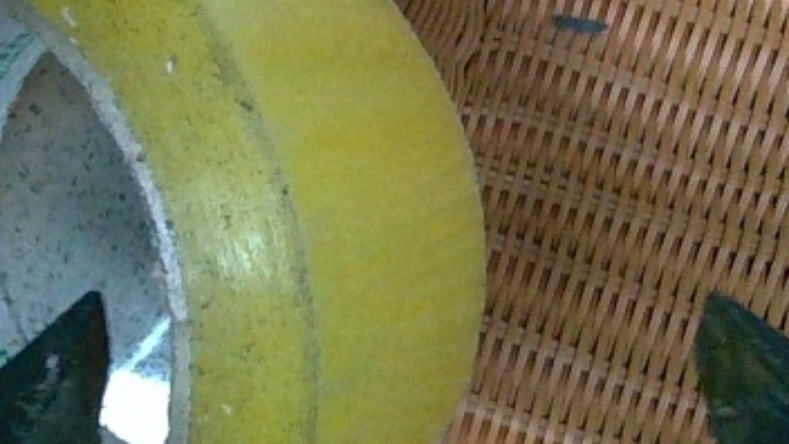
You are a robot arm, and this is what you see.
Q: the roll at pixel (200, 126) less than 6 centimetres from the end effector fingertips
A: Yes.
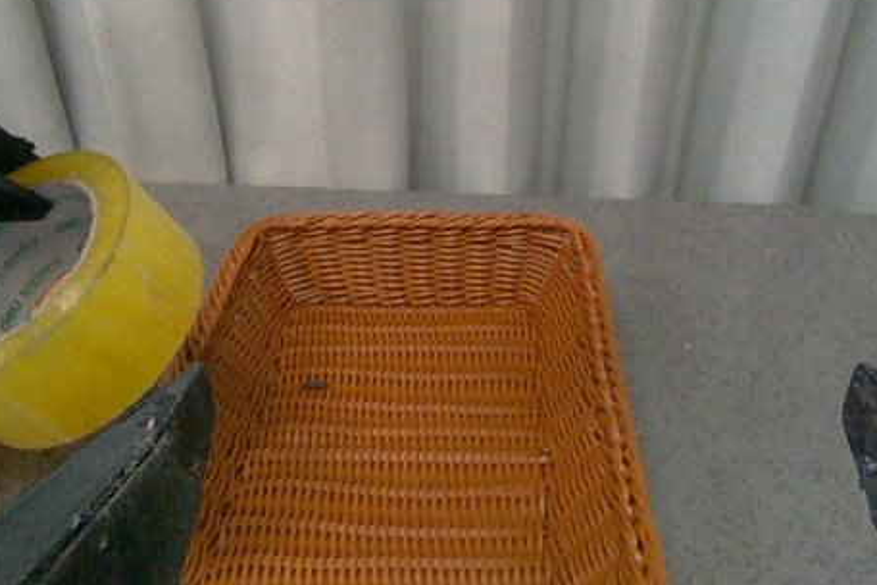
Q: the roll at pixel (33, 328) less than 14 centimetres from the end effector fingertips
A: No.
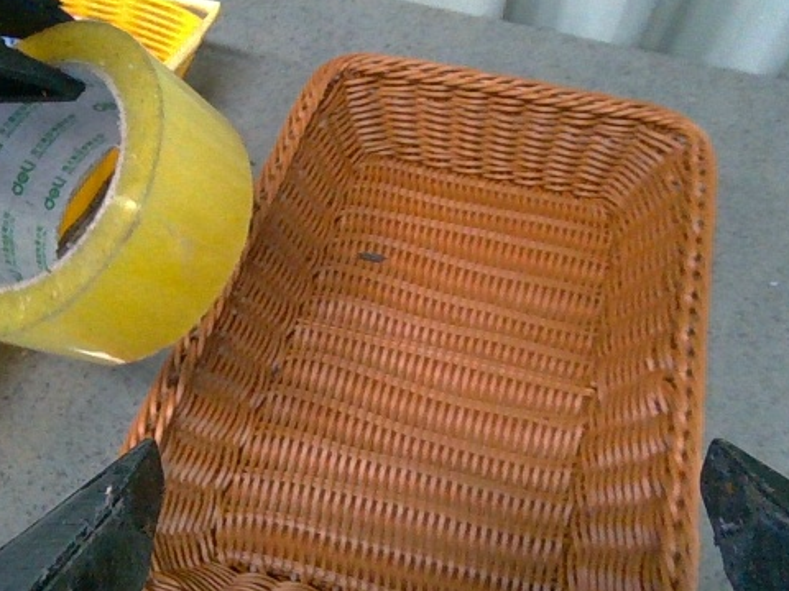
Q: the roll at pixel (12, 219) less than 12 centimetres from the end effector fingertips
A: No.
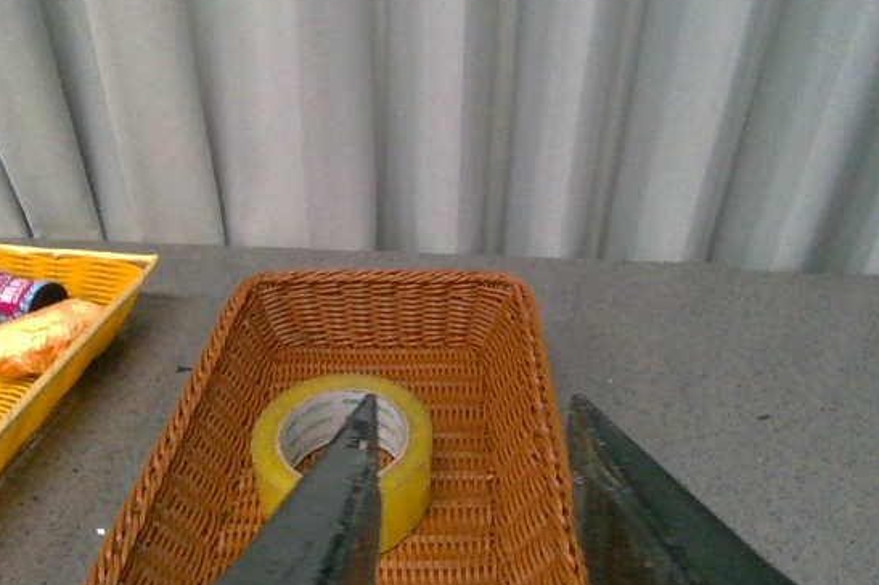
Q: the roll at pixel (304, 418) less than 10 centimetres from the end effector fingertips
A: No.
